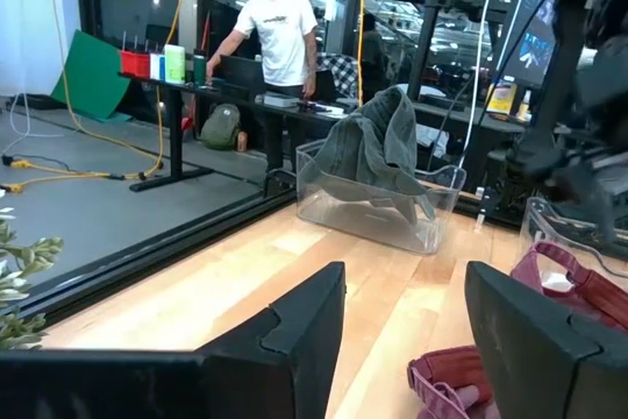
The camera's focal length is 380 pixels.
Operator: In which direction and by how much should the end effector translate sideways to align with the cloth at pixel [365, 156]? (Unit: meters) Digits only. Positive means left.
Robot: +0.011
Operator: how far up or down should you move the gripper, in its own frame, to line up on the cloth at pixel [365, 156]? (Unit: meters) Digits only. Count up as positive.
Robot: -0.048
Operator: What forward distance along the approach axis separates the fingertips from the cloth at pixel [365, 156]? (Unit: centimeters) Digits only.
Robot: 41.5
